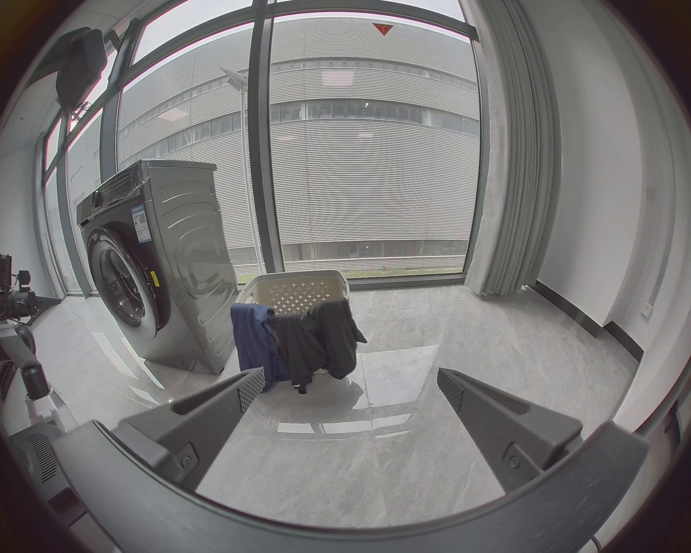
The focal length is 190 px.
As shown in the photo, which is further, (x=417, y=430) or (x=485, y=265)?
(x=485, y=265)

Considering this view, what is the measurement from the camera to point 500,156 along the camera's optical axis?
0.782 metres

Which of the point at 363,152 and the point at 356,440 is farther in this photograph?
the point at 363,152

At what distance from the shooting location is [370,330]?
0.941 meters

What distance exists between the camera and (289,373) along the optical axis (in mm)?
570

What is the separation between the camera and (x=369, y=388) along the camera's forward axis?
0.641 metres

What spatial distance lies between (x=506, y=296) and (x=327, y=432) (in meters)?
1.473

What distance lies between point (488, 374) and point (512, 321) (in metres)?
0.523

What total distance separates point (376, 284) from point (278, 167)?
1004 millimetres

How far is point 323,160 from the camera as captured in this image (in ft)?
3.321

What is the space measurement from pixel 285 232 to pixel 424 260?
1024 mm

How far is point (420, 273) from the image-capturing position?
1.399 m

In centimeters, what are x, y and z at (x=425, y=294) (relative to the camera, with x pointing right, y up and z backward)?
(55.2, -12.8, -123.4)

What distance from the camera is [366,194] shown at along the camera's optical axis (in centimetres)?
112.4

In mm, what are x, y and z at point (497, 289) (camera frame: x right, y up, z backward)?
(1086, -93, -1114)

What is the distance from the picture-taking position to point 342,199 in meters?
1.129

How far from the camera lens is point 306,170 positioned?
1033 millimetres

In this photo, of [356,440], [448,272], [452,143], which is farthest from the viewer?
[448,272]

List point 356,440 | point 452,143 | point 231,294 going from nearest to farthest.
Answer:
point 356,440, point 231,294, point 452,143

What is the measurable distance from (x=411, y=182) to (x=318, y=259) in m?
0.810

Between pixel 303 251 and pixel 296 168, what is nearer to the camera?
pixel 296 168

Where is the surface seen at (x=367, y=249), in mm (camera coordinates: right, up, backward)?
(150, 184, -1286)

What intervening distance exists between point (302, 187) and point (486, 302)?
143.5 cm
